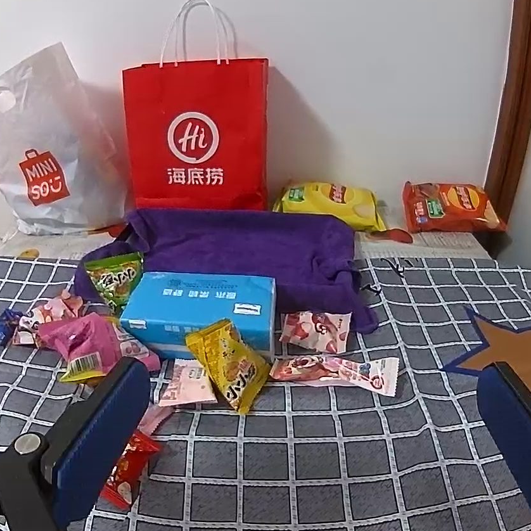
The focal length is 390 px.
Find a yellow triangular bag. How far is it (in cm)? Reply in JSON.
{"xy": [233, 371], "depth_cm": 33.1}
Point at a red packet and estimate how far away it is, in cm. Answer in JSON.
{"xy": [128, 466], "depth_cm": 25.2}
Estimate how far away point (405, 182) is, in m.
0.763
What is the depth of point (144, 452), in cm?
26.6
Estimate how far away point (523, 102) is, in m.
0.636
